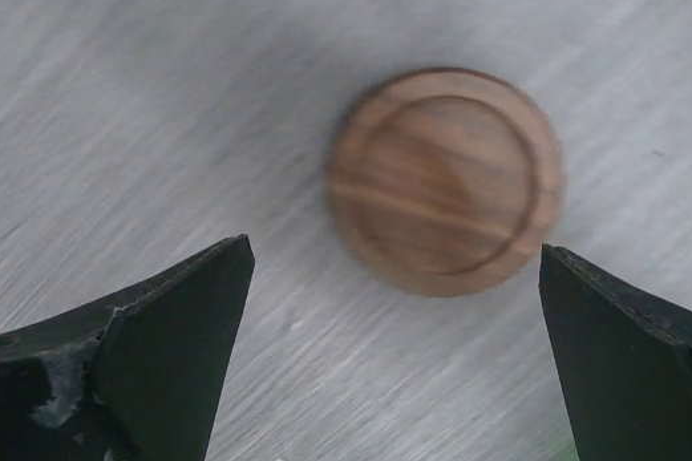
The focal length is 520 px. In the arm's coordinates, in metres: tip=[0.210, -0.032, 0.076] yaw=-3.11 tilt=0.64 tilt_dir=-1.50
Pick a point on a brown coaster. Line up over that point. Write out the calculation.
Brown coaster: at (445, 173)
Spot straight below the gripper: (397, 213)
Offset right in the picture ≈ 0.017 m
Offset up in the picture ≈ 0.015 m
Picture right, in the arm's axes = (cos(yaw), sin(yaw)) = (cos(-3.11), sin(-3.11)) = (-1.000, -0.032)
Picture up, in the arm's axes = (-sin(yaw), cos(yaw)) = (0.032, -1.000)
Move = offset right × picture right + offset up × picture up = 0.017 × (-1.000, -0.032) + 0.015 × (0.032, -1.000) = (-0.017, -0.016) m
New position = tip + move = (0.210, -0.032) + (-0.017, -0.016) = (0.193, -0.048) m
Length of the move = √((-0.017)² + (-0.016)²) = 0.023 m
Lined up already (within 0.02 m)? 0.023 ≥ 0.02, so no
